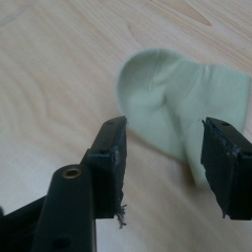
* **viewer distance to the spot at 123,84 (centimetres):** 17
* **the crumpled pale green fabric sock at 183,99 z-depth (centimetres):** 16
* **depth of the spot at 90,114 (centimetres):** 19
